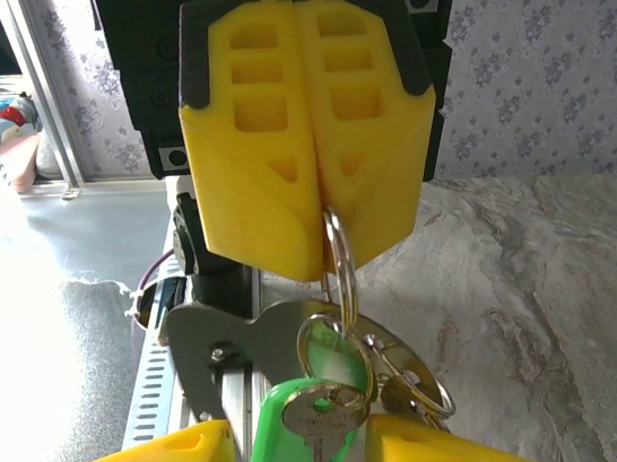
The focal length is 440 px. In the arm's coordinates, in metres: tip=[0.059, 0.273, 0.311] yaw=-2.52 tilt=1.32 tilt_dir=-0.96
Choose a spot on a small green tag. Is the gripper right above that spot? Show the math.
Small green tag: at (284, 452)
Going straight down, the gripper lands at: (300, 438)
Error right in the image: about -0.003 m
Error up in the image: about 0.000 m
Image right, in the arm's axes = (cos(yaw), sin(yaw)) = (cos(-2.52), sin(-2.52)) = (-0.813, -0.582)
Image up, in the arm's axes = (-sin(yaw), cos(yaw)) = (0.582, -0.813)
Move = error right * image right + error up * image up = -0.003 * (-0.813, -0.582) + 0.000 * (0.582, -0.813) = (0.002, 0.002) m
Goal = tip + move = (0.059, 0.273) + (0.002, 0.002) = (0.061, 0.275) m
Distance to move = sqrt(0.002^2 + 0.002^2) = 0.003 m
Lined up (within 0.02 m)? 0.003 < 0.02, so yes
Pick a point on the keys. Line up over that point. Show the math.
Keys: at (322, 411)
Going straight down, the gripper lands at: (300, 438)
Error right in the image: about 0.005 m
Error up in the image: about 0.002 m
Image right, in the arm's axes = (cos(yaw), sin(yaw)) = (cos(-2.52), sin(-2.52)) = (-0.813, -0.582)
Image up, in the arm's axes = (-sin(yaw), cos(yaw)) = (0.582, -0.813)
Move = error right * image right + error up * image up = 0.005 * (-0.813, -0.582) + 0.002 * (0.582, -0.813) = (-0.003, -0.005) m
Goal = tip + move = (0.059, 0.273) + (-0.003, -0.005) = (0.056, 0.268) m
Distance to move = sqrt((-0.003)^2 + (-0.005)^2) = 0.006 m
Already lined up (within 0.02 m)? 0.006 < 0.02, so yes
